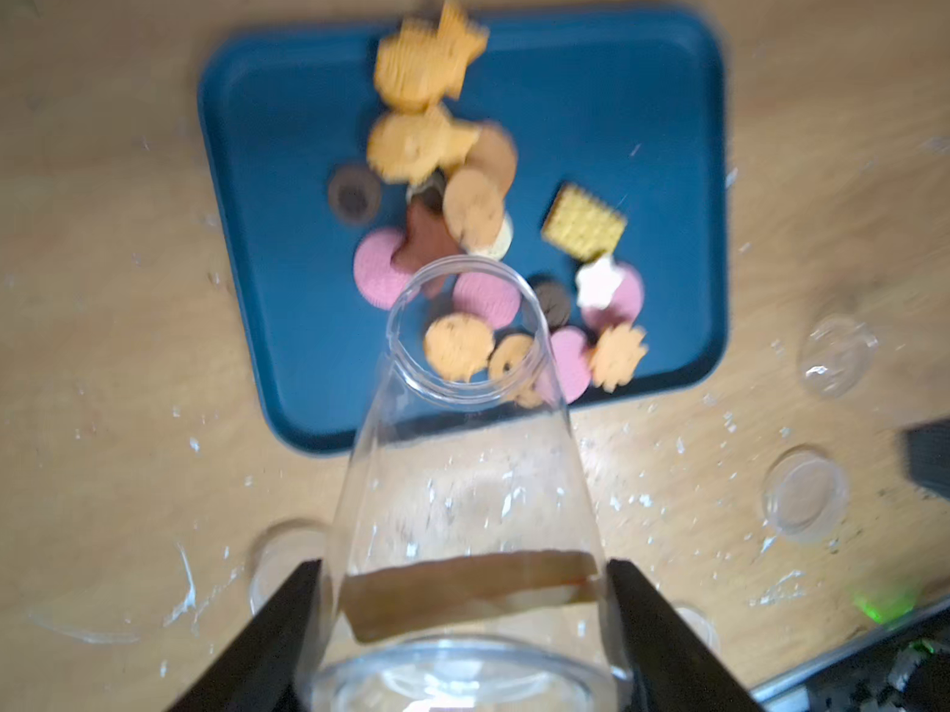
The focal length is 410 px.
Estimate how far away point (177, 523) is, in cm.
25.5
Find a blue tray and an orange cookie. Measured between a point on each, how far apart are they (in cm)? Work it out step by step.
Blue tray: pixel (600, 85), depth ≈ 25.1 cm
Orange cookie: pixel (616, 354), depth ≈ 26.7 cm
Gap across the image ≈ 15.5 cm
Depth gap = 26.7 - 25.1 = 1.6 cm
Distance = sqrt(gap across the image^2 + depth gap^2) = sqrt(15.5^2 + 1.6^2) = 15.6 cm
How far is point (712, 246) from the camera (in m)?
0.28
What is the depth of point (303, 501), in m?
0.27
